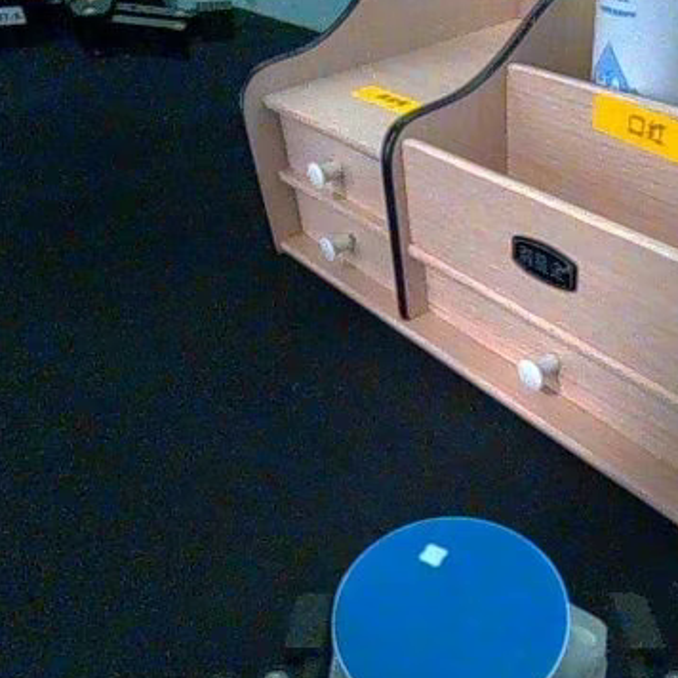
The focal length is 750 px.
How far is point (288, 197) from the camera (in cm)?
39.2
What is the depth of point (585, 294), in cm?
24.6
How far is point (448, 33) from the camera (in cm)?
41.3
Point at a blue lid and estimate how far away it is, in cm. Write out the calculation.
Pixel: (450, 610)
Edges: (334, 622), (568, 622)
Size in pixels = 568 - 334 = 234 px
Physical size ≈ 5.2 cm
Distance from the camera = focal length · physical size / size in pixels = 750 · 5.2 / 234 = 16.7 cm
